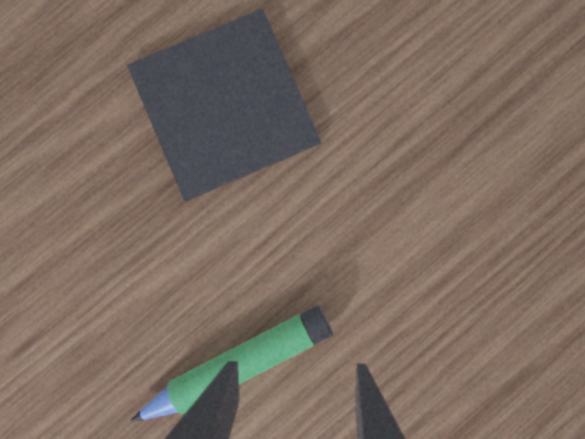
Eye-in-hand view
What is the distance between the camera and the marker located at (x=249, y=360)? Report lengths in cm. The camera is 24.0 cm from the marker located at (x=249, y=360).
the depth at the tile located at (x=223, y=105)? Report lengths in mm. About 259 mm from the camera.
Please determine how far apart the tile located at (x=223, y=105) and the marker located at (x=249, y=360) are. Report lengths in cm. It's about 13.9 cm.
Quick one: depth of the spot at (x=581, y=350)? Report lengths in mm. Its depth is about 246 mm.
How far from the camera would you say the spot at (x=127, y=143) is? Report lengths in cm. About 26.9 cm.
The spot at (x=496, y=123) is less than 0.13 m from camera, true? No
